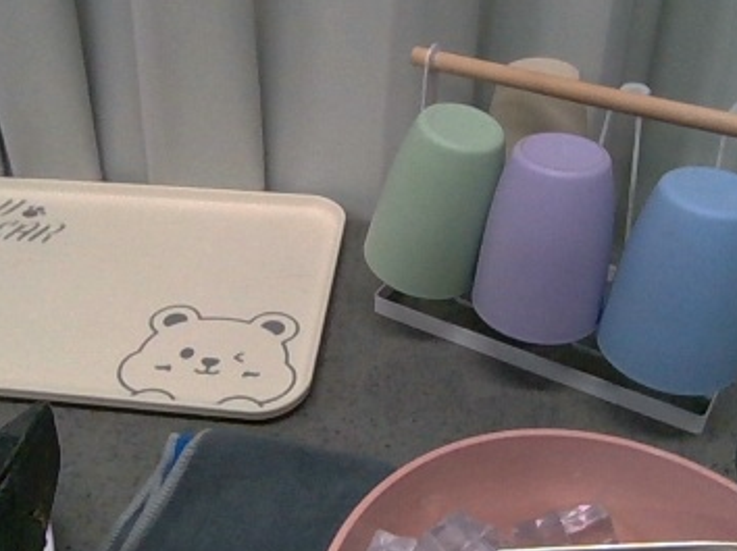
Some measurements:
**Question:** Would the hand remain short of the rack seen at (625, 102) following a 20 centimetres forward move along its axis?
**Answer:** yes

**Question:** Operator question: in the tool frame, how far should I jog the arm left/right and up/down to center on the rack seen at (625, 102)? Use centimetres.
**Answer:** 17.7 right, 10.7 down

